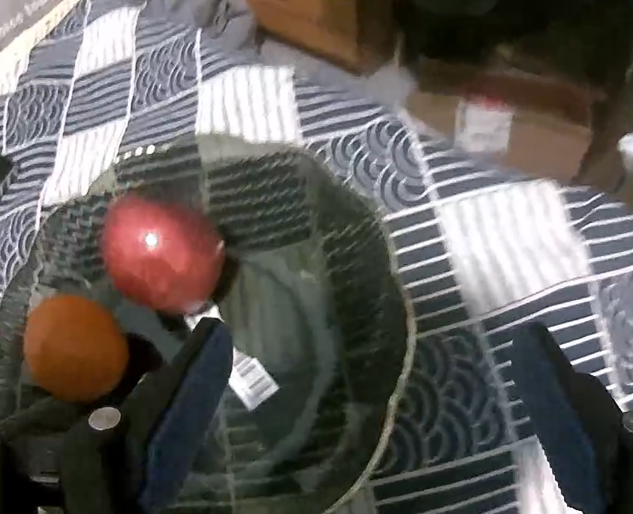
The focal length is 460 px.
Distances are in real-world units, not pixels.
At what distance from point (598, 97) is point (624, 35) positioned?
150mm

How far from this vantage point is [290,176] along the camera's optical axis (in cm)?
29.2

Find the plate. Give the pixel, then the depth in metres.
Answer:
(345, 265), 0.259 metres

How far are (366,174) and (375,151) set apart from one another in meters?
0.02

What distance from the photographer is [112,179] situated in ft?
1.03

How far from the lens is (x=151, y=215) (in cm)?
23.8

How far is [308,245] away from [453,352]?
0.11 m

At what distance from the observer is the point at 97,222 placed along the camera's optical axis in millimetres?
307

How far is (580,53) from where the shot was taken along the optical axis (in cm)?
58.9

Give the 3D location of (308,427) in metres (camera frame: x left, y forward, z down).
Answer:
(0.005, 0.230, 0.088)

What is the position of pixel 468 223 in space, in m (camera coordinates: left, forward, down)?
(-0.085, 0.250, -0.018)

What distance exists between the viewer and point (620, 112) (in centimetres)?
45.0

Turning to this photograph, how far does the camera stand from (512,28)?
0.65 meters

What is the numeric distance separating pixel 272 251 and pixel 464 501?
0.18m

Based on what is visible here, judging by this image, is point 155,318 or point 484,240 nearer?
point 484,240

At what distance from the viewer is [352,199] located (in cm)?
23.1

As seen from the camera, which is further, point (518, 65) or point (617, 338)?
point (518, 65)

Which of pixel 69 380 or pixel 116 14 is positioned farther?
pixel 116 14
